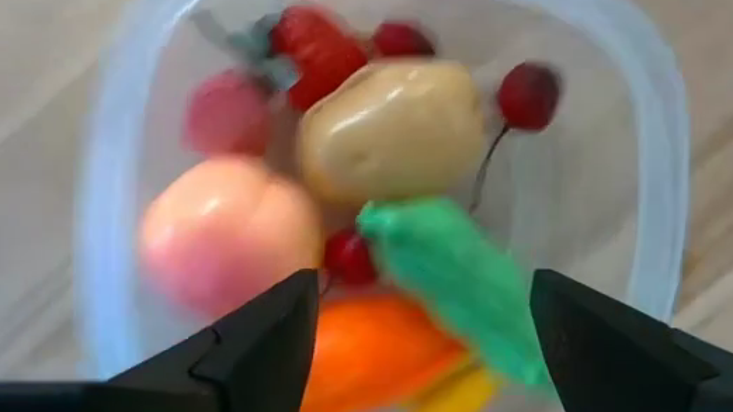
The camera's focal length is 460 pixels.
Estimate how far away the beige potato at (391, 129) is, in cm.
14.2
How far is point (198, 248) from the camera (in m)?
0.13
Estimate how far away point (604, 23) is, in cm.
16.6
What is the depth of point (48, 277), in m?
0.17
